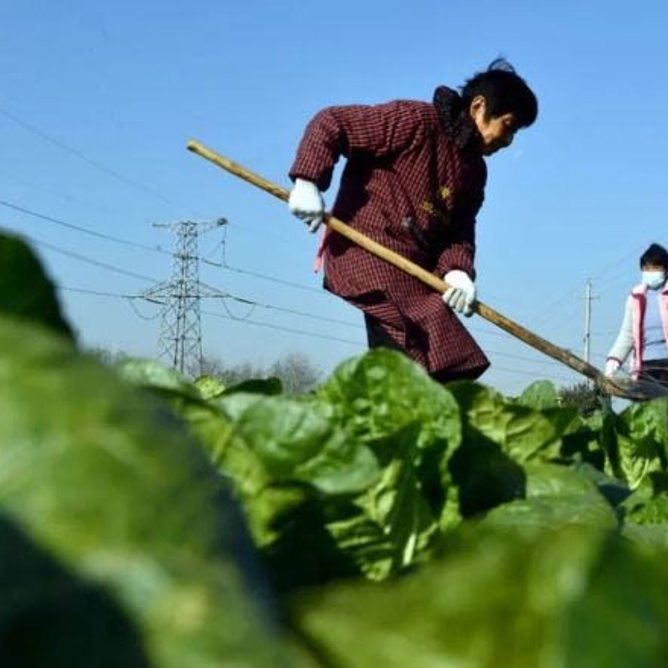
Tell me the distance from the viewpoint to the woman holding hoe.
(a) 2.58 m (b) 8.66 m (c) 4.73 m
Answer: (c)
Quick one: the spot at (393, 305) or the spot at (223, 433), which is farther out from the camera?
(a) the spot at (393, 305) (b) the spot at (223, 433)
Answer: (a)
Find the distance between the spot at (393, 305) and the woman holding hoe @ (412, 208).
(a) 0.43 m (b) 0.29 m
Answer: (b)
